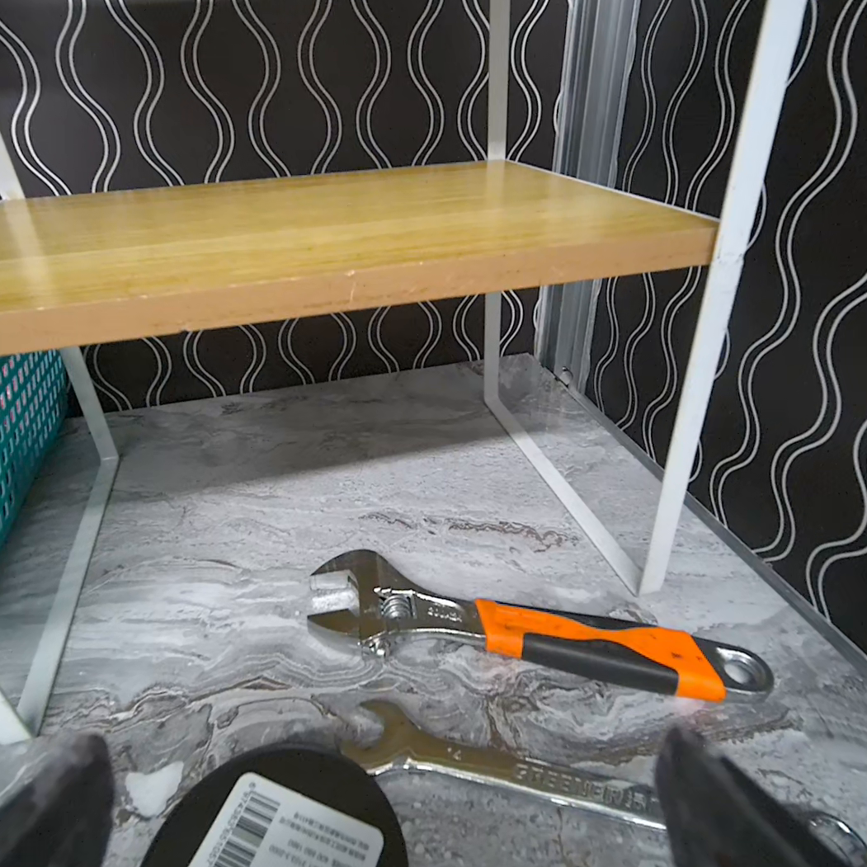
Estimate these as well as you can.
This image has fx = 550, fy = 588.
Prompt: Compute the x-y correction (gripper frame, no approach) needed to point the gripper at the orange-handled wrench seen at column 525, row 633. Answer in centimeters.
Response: right: 6.2; down: 8.8

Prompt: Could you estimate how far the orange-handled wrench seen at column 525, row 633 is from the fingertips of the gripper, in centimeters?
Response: 16.1

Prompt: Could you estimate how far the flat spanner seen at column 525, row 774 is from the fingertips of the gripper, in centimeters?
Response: 13.7

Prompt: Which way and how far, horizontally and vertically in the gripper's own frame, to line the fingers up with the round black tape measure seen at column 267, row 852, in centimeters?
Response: left: 3.6; down: 9.3

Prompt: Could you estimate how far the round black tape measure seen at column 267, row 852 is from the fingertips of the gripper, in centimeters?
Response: 10.7

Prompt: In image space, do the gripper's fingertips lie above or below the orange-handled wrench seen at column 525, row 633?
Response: below

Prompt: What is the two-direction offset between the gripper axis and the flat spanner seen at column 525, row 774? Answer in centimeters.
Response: right: 5.3; down: 10.6

